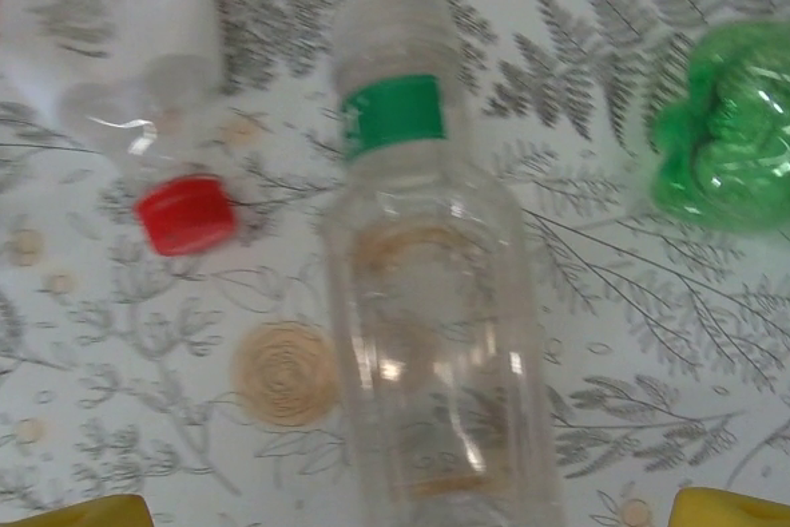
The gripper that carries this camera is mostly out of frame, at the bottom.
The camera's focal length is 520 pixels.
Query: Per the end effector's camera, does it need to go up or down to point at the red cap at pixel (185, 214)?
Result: The answer is up.
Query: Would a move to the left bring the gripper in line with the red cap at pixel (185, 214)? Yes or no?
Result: Yes.
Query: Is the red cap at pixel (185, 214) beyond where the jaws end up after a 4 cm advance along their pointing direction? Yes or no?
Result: Yes.
